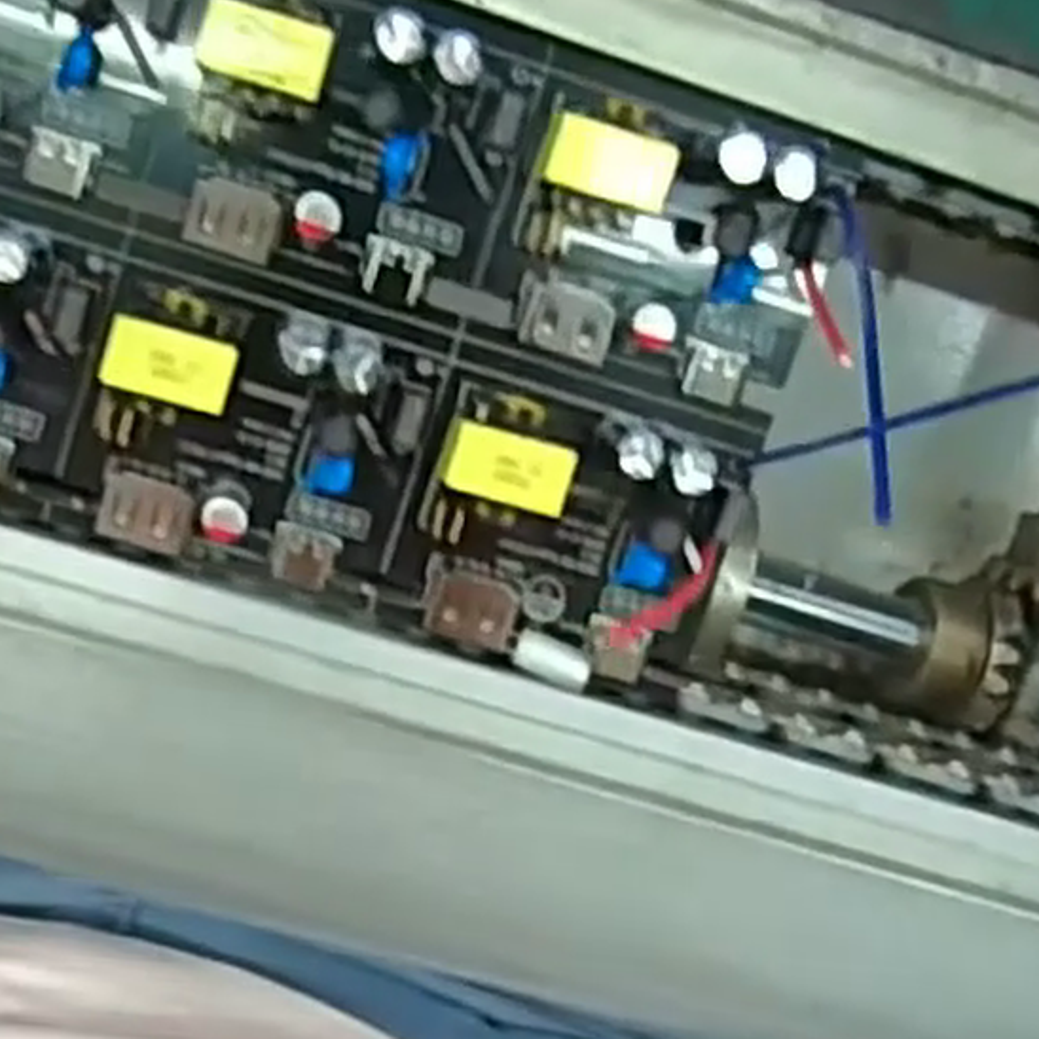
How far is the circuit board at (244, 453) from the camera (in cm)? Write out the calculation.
Opposite edges: (91, 388), (424, 477)
Physical span ≈ 5.2 cm
Span in pixels = sqrt((424 - 91)^2 + (477 - 388)^2) = 345 px
Focal length ≈ 1480 px
Depth = focal length * physical span / span in pixels = 1480 * 5.2 / 345 = 22.3 cm
